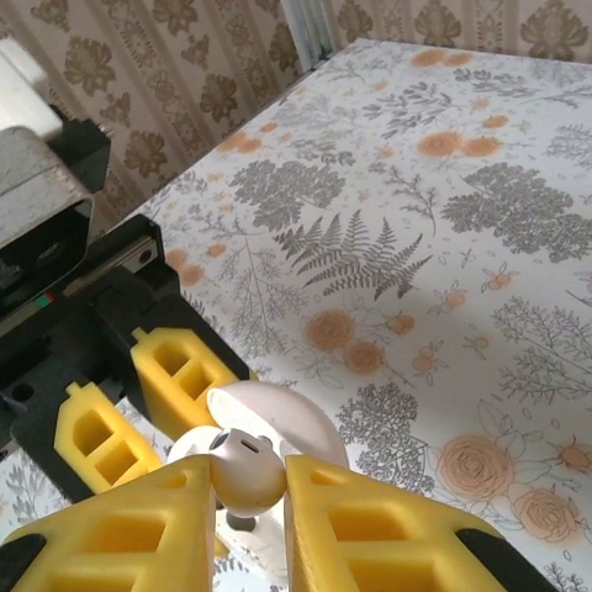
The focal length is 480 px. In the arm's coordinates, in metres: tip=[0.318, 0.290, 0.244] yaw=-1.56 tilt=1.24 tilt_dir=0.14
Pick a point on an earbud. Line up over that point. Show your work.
Earbud: at (246, 474)
Where the gripper would land: (249, 479)
Error right in the image ≈ 0.003 m
Error up in the image ≈ -0.003 m
Image right, in the arm's axes = (cos(yaw), sin(yaw)) = (cos(-1.56), sin(-1.56)) = (0.011, -1.000)
Image up, in the arm's axes = (-sin(yaw), cos(yaw)) = (1.000, 0.011)
Move = error right · image right + error up · image up = 0.003 · (0.011, -1.000) + (-0.003) · (1.000, 0.011) = (-0.003, -0.003) m
New position = tip + move = (0.318, 0.290) + (-0.003, -0.003) = (0.315, 0.287) m
Length of the move = √((-0.003)² + (-0.003)²) = 0.004 m
Lined up before the move (within 0.02 m)? 0.004 < 0.02, so yes
